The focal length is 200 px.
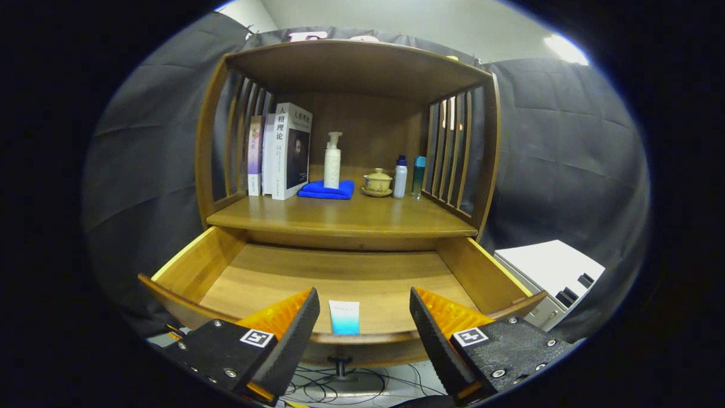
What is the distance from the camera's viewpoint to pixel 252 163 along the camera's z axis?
433 millimetres

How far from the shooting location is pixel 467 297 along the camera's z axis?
0.288 meters

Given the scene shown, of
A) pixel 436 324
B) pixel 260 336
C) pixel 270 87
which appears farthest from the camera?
pixel 270 87

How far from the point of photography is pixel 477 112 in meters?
0.981

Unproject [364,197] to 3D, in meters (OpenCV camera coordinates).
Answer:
(0.006, -0.022, 0.538)

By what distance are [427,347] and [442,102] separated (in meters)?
0.641

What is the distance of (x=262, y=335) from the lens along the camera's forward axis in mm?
63

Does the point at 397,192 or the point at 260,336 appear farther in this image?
the point at 397,192

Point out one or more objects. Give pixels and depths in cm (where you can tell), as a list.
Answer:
- small tube [344, 317]
- desk [345, 216]: 36.9 cm
- wooden drawer [345, 278]: 34.7 cm

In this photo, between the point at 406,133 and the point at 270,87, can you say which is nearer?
the point at 270,87

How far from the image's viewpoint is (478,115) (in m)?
0.985

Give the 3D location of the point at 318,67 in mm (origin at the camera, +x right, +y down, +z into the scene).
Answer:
(-103, -372, 343)

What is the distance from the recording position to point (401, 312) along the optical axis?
0.267 meters

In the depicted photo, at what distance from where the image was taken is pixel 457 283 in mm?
334

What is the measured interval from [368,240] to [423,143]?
0.435 meters

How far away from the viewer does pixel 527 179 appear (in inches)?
33.22

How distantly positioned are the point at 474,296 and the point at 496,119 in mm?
380

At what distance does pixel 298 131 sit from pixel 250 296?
45.1 cm
